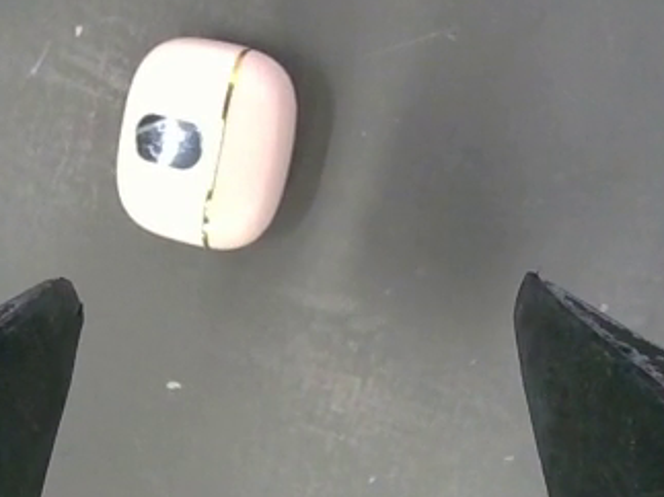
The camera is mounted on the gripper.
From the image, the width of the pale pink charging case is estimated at 0.044 m.
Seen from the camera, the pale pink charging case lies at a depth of 0.203 m.
